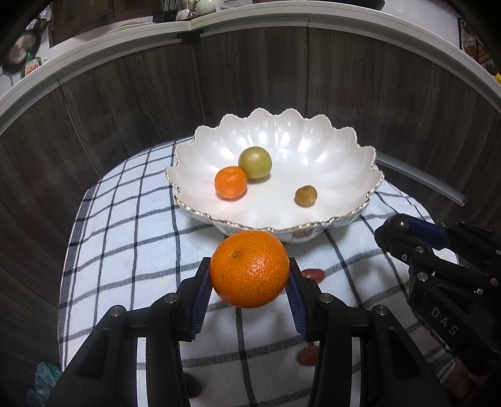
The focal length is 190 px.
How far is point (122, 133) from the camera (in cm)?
41.0
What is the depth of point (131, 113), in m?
0.41
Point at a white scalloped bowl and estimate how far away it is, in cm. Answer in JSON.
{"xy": [308, 151], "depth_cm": 31.7}
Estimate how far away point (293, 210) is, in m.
0.24
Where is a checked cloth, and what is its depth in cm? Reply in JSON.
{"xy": [134, 245], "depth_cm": 22.9}
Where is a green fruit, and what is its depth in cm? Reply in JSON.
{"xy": [254, 160], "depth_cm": 25.6}
